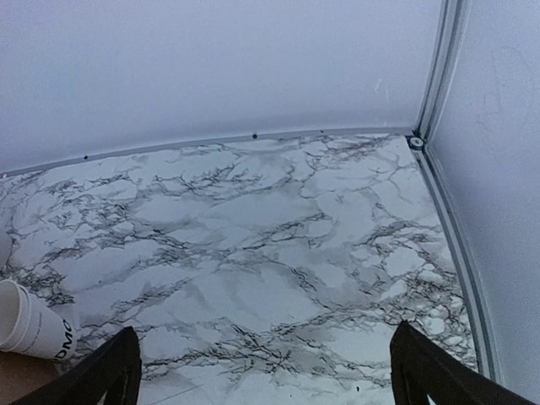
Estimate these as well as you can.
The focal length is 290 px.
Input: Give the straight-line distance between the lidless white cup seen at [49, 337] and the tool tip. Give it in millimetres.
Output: 347
